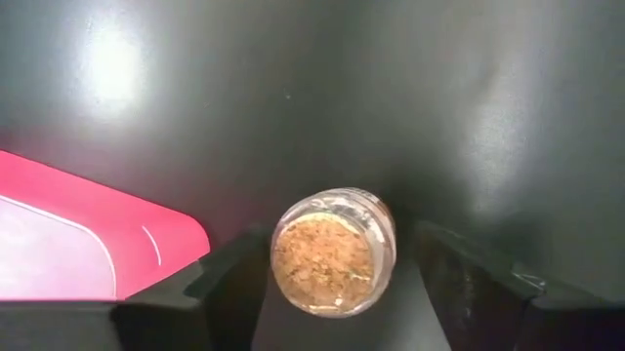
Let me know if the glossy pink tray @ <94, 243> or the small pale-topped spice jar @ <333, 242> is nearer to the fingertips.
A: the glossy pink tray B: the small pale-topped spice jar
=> B
